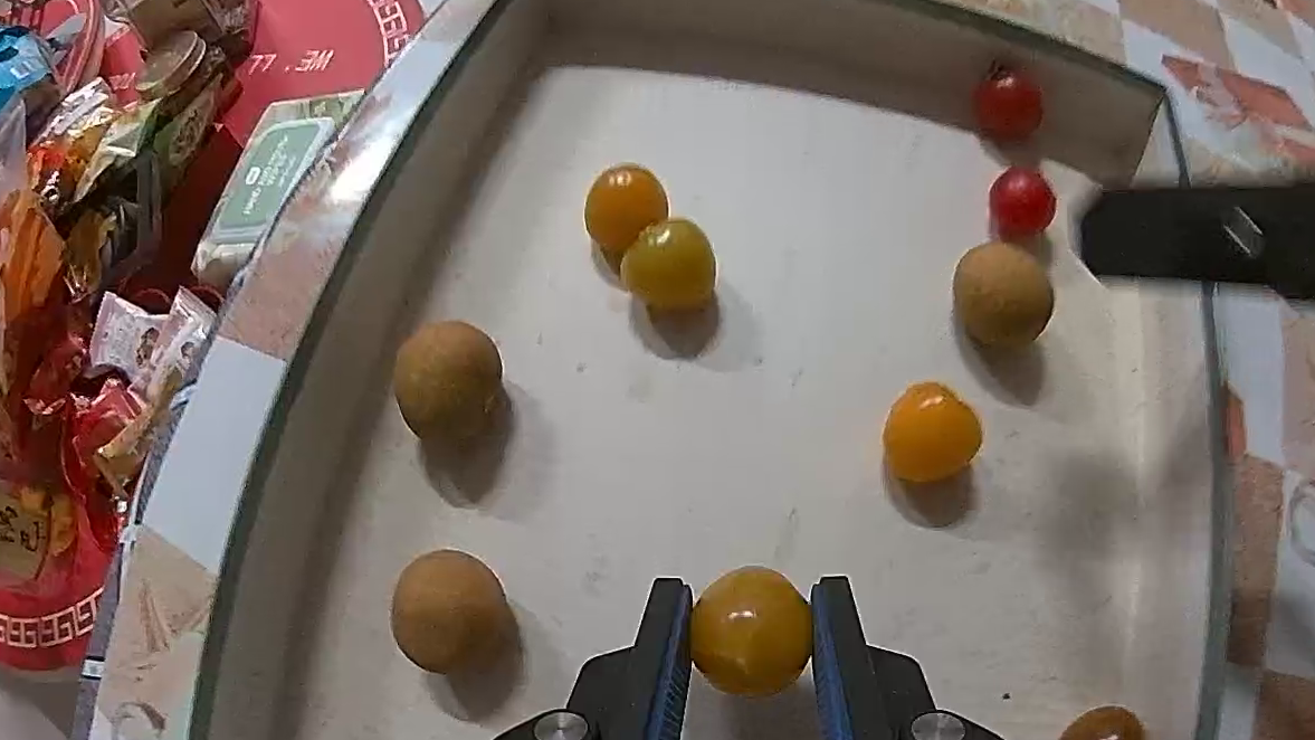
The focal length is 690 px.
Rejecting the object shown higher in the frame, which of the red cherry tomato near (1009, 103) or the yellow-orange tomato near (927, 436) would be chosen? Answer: the yellow-orange tomato
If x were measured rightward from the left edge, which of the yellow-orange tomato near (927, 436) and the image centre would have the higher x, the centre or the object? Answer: the object
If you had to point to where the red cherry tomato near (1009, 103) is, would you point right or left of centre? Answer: right
